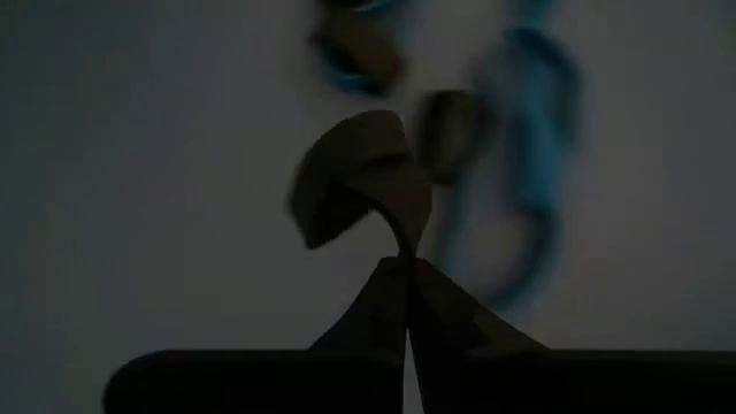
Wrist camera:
depth to the surface at 507,220 - 20.2 cm
the surface at 314,258 camera range - 19.4 cm
more remote of the surface at 240,282 and the surface at 666,29 - the surface at 666,29
camera depth of the surface at 205,263 - 19.0 cm
depth at the surface at 481,292 - 19.8 cm
viewer distance to the surface at 703,174 - 21.3 cm
